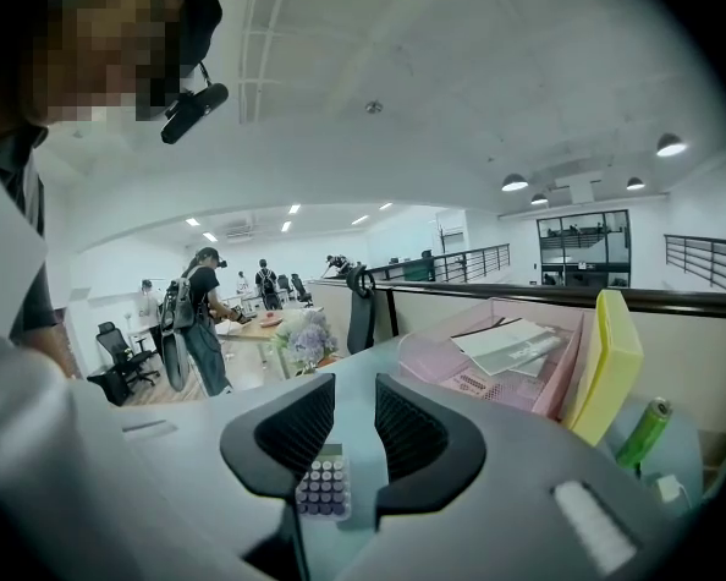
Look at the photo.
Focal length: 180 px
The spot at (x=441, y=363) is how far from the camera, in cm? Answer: I'd estimate 34.1 cm.
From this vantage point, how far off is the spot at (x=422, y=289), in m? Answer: Approximately 0.870 m.
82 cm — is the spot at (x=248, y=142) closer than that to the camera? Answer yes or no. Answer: No.
